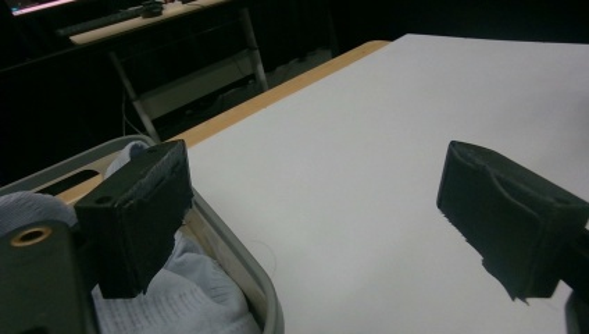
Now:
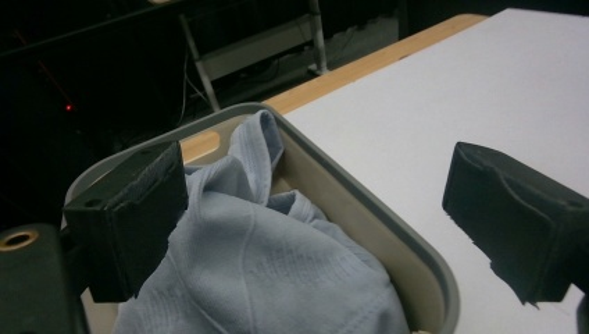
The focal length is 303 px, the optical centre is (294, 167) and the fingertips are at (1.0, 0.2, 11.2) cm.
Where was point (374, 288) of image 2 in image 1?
[211, 326]
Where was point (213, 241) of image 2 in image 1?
out of view
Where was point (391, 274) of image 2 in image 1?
[250, 304]
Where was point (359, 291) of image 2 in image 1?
[191, 331]
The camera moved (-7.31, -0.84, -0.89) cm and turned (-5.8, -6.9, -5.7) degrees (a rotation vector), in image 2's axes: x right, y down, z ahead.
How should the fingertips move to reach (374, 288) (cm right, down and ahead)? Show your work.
In image 1: (211, 326)
Lens distortion: small
Without the rotation = (211, 326) rotated by (5.8, 6.9, 5.7) degrees = (239, 279)
Shift in x = 239 - 374 = -135 px
Pixels from centre = 239 - 294 = -55 px
Depth = (focal length * move right - pixels from centre * move ahead) / shift = (303 * (-7.31) - (-55) * (-0.89)) / (-135) = (-2214.93 - 48.95) / (-135) = -2263.88 / (-135) = 16.8 cm
Right of the camera = (x - centre x) * depth / focal length = (374 - 294) * 16.8 / 303 = 4.4 cm
Down from the camera = (y - centre y) * depth / focal length = (288 - 167) * 16.8 / 303 = 6.7 cm
Offset = (right, down, depth) - fingertips = (4.4, 6.7, 16.8) - (1.0, 0.2, 11.2) = (3.4, 6.5, 5.6) cm
Between the fingers? no
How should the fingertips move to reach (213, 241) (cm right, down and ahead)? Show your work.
In image 1: out of view, so can't triangulate
Depth by eye ≈ 13.1 cm
Right of the camera = (x - centre x) * depth / focal length = (213 - 294) * 13.1 / 303 = -3.5 cm
Down from the camera = (y - centre y) * depth / focal length = (241 - 167) * 13.1 / 303 = 3.2 cm
Offset = (right, down, depth) - fingertips = (-3.5, 3.2, 13.1) - (1.0, 0.2, 11.2) = (-4.5, 3.0, 1.9) cm
Between the fingers? no
